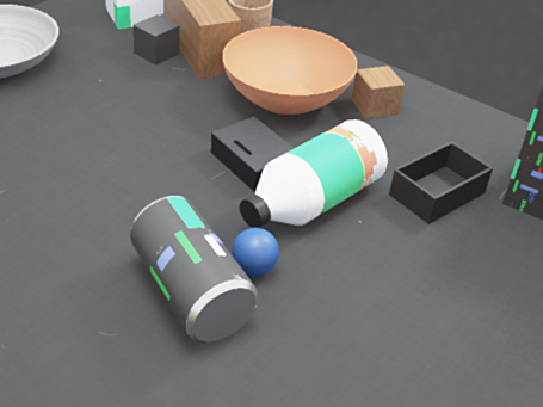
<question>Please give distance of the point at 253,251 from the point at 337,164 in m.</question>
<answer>0.129 metres.</answer>
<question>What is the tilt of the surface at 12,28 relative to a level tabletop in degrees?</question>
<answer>39 degrees.</answer>
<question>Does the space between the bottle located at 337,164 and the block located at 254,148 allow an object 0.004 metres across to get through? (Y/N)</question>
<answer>Y.</answer>
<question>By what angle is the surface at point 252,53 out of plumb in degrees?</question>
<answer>36 degrees.</answer>
